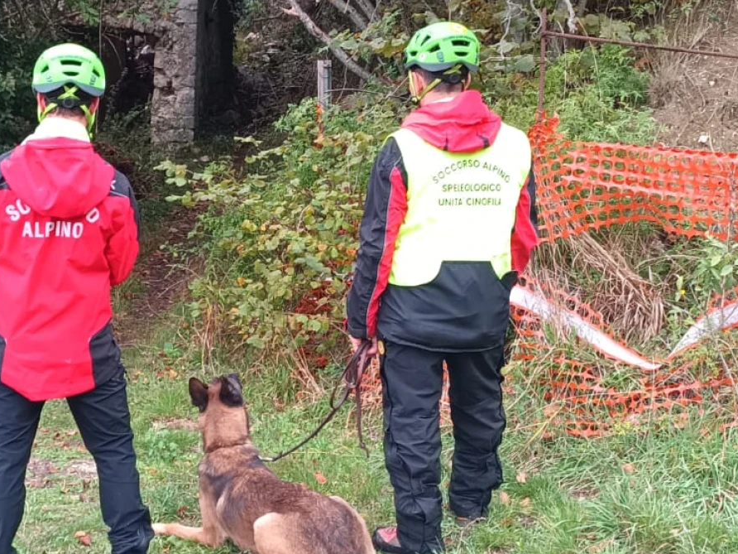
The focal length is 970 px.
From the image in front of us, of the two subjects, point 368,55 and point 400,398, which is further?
point 368,55

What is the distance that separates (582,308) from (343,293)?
1.41 m

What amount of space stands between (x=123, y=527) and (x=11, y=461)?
20.5 inches

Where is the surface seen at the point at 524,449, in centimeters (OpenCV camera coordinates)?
(75, 85, 504)

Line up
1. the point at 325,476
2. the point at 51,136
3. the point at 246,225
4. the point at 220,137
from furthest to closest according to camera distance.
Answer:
the point at 220,137, the point at 246,225, the point at 325,476, the point at 51,136

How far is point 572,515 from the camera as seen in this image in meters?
4.32

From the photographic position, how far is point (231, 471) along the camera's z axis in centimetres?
413

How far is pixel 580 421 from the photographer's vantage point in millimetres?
5101

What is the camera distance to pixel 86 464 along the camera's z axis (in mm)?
5567

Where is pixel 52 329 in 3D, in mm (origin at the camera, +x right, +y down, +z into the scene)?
(-1149, 192, 3424)

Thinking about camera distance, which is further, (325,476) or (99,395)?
(325,476)

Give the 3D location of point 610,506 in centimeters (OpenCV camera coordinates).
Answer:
(100, 97, 437)

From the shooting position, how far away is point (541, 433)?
16.6 feet

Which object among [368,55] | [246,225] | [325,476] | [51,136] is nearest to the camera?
[51,136]

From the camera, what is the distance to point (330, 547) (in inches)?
148

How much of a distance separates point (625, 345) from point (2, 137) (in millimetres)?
6286

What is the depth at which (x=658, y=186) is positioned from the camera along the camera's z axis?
5.74 metres

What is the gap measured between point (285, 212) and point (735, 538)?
3.53 meters

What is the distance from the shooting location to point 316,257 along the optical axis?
19.8 ft

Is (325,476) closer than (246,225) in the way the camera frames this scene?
Yes

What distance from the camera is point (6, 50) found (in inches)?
366

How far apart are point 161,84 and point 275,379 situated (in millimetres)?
7619

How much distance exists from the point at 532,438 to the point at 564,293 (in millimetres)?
1029
